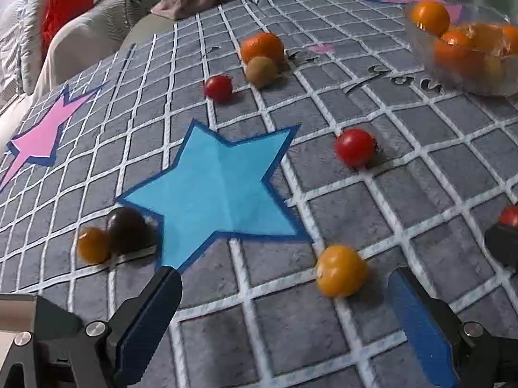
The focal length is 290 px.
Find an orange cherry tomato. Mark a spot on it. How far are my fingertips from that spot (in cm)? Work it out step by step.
Where the fingertips would meet: pixel (284, 265), depth ≈ 13.1 cm
Orange cherry tomato: pixel (341, 271), depth ≈ 10.9 cm
Forward = object depth - fingertip depth = 10.9 - 13.1 = -2.2 cm
Right of the fingertips ≈ 2.3 cm
Down from the fingertips ≈ -0.3 cm
Distance = √(forward² + right² + down²) = √((-2.2)² + 2.3² + (-0.3)²) = 3.2 cm
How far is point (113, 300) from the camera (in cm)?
13.2
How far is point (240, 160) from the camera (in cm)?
18.0
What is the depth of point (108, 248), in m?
0.147
